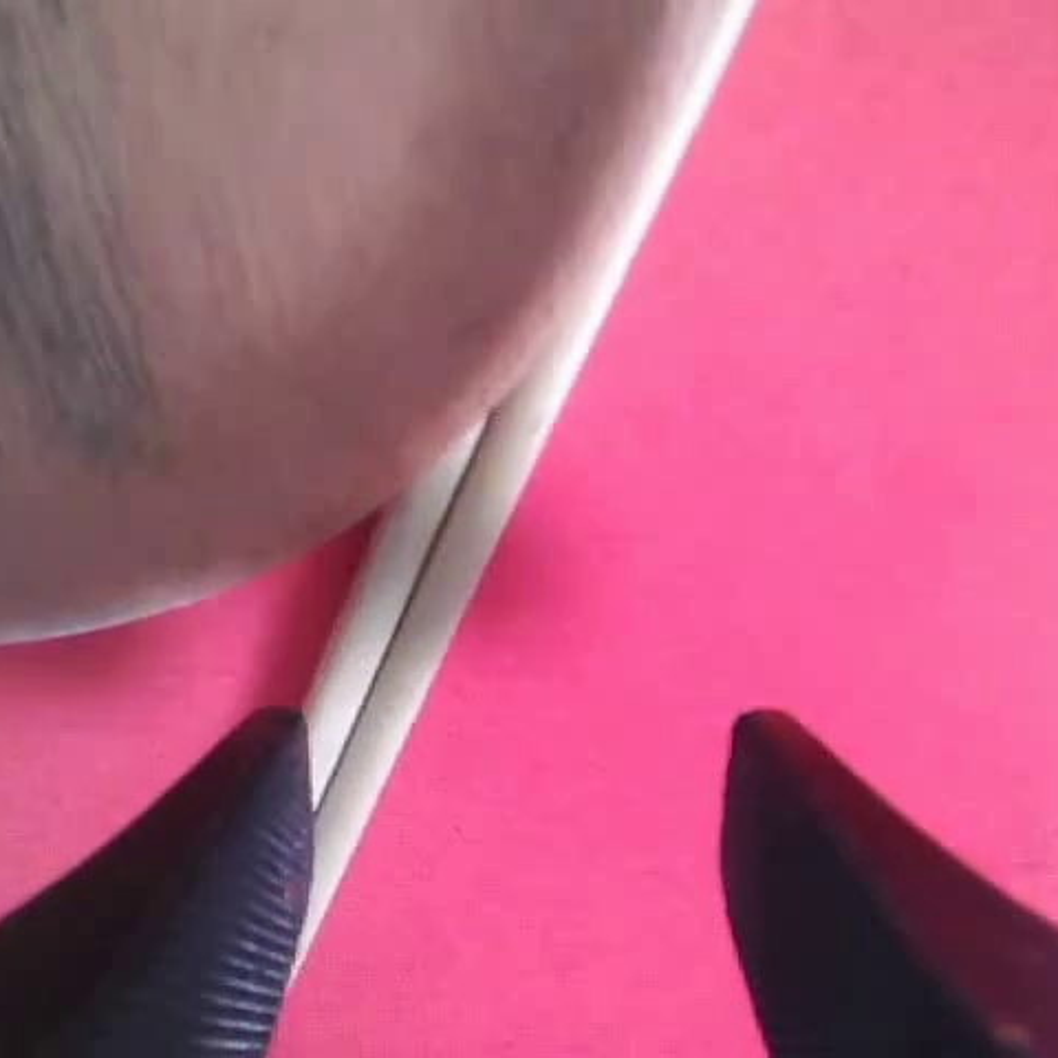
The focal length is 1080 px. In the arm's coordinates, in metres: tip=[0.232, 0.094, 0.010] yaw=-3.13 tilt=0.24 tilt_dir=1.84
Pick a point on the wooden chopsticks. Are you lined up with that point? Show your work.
Wooden chopsticks: at (477, 497)
Going straight down, the gripper lands at: (515, 670)
Offset right in the image ≈ -0.005 m
Offset up in the image ≈ 0.026 m
Image right, in the arm's axes = (cos(yaw), sin(yaw)) = (cos(-3.13), sin(-3.13)) = (-1.000, -0.012)
Image up, in the arm's axes = (-sin(yaw), cos(yaw)) = (0.012, -1.000)
Move = offset right × image right + offset up × image up = -0.005 × (-1.000, -0.012) + 0.026 × (0.012, -1.000) = (0.005, -0.026) m
Goal = tip + move = (0.232, 0.094) + (0.005, -0.026) = (0.237, 0.068) m
Length of the move = √(0.005² + (-0.026)²) = 0.026 m
Lined up (within 0.02 m)? 0.026 ≥ 0.02, so no
